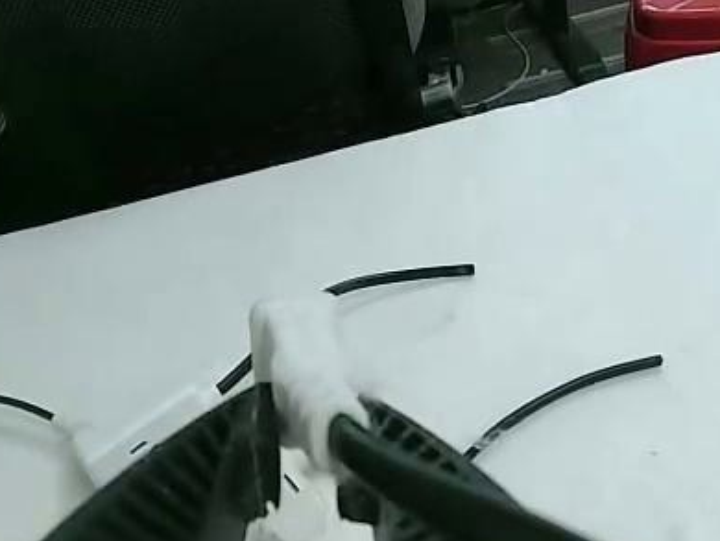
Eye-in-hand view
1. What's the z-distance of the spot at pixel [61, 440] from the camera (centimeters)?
The camera is 34.0 centimeters from the spot at pixel [61, 440].
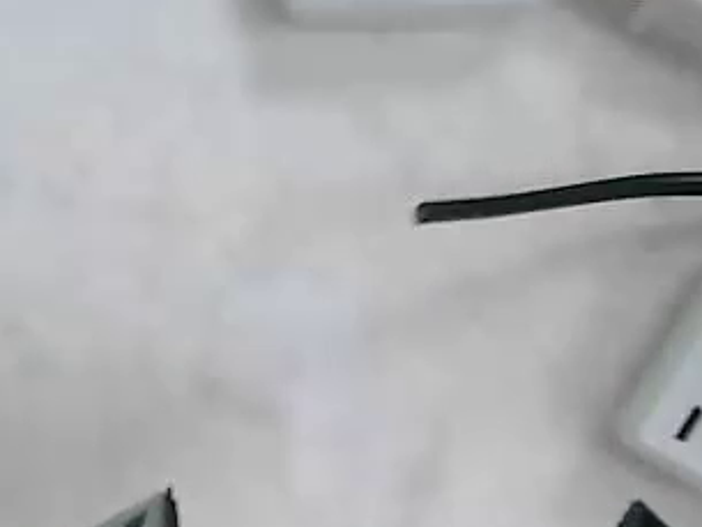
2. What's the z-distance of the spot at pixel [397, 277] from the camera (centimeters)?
The camera is 21.3 centimeters from the spot at pixel [397, 277].
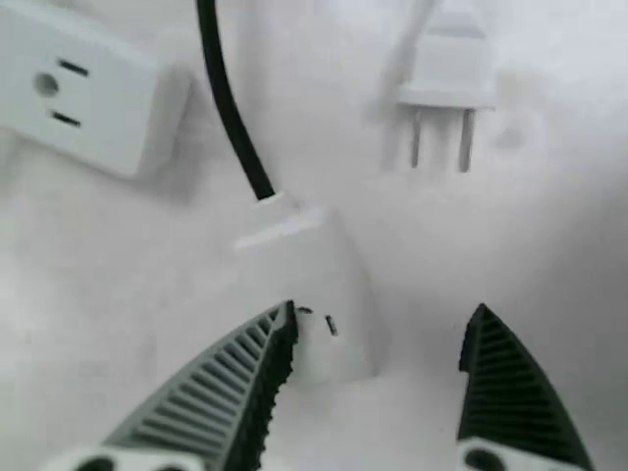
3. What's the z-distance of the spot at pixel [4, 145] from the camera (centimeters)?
The camera is 11.5 centimeters from the spot at pixel [4, 145].
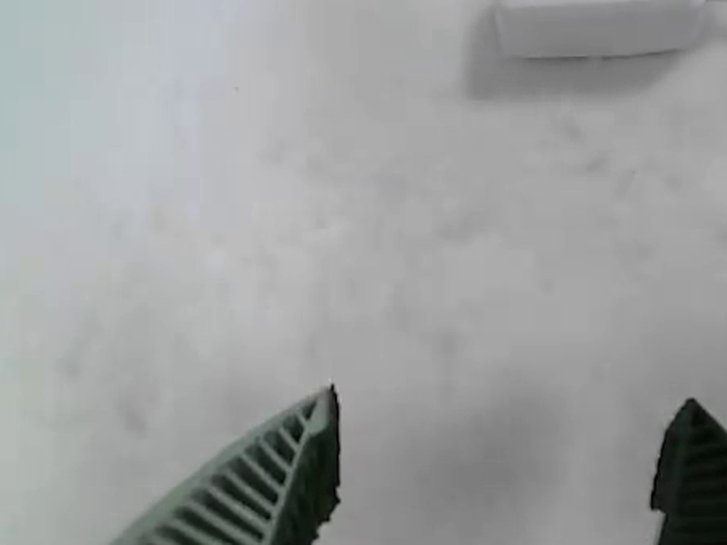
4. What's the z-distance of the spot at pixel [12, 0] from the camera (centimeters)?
The camera is 28.0 centimeters from the spot at pixel [12, 0].
